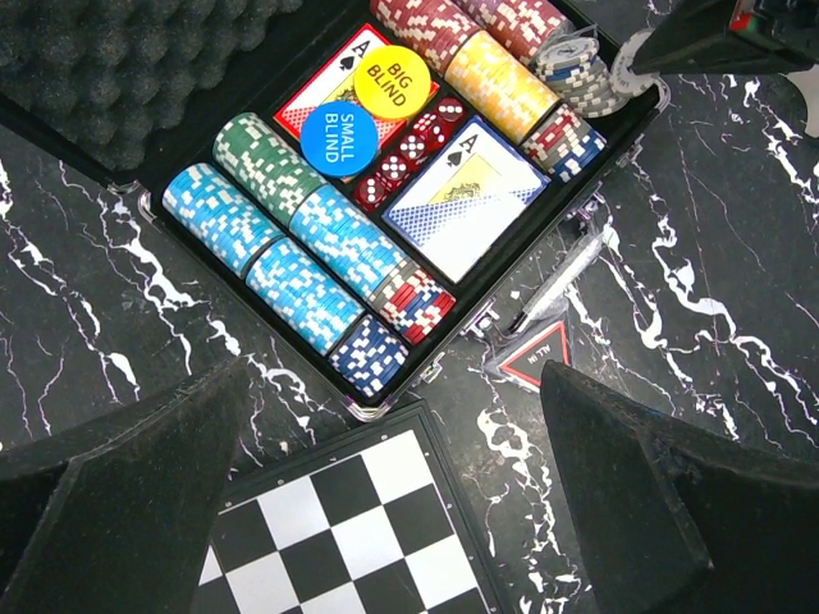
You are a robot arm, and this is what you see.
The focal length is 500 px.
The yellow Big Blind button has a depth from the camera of 32.6 cm.
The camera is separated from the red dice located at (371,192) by 32.6 cm.
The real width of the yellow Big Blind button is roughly 5.0 cm.
